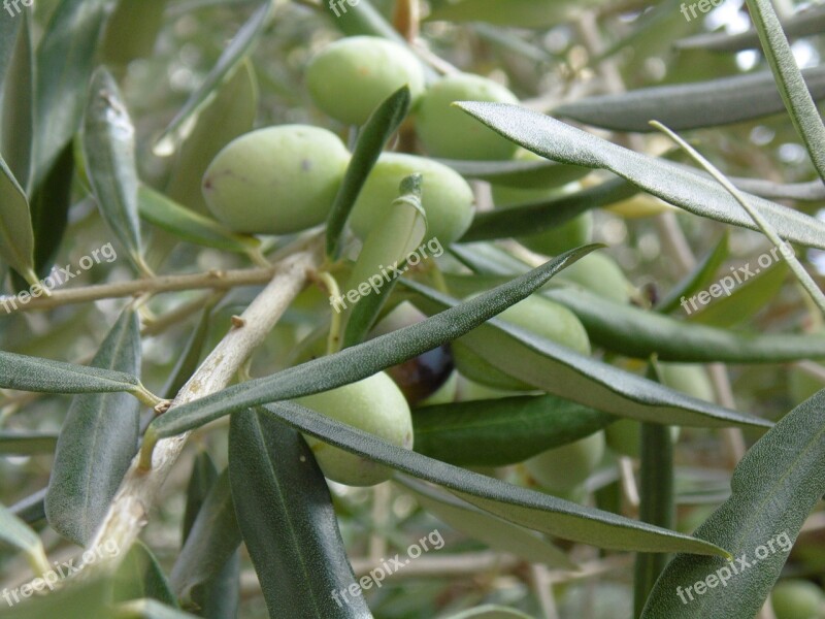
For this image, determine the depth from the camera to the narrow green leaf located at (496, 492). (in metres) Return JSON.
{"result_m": 0.163}
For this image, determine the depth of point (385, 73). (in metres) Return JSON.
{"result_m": 0.242}
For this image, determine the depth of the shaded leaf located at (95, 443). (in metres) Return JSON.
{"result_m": 0.181}
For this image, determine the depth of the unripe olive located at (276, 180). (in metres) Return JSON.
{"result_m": 0.215}
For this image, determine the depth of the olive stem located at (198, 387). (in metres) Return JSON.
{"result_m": 0.172}
